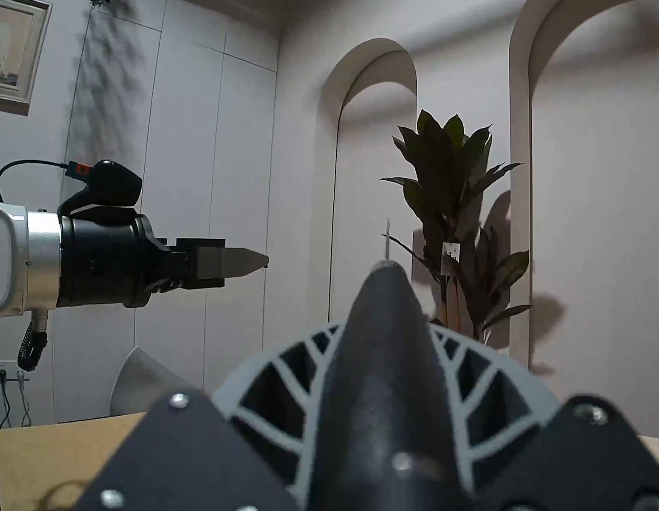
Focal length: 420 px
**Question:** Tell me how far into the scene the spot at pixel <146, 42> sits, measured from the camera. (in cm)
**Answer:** 230.2 cm

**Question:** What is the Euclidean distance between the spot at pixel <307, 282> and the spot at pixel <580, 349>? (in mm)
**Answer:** 1540 mm

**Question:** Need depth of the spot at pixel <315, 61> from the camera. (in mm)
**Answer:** 2585 mm

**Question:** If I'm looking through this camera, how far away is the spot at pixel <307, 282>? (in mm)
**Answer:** 2553 mm

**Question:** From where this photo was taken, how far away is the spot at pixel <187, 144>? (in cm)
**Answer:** 248.1 cm

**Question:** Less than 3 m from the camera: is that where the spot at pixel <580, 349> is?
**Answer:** Yes

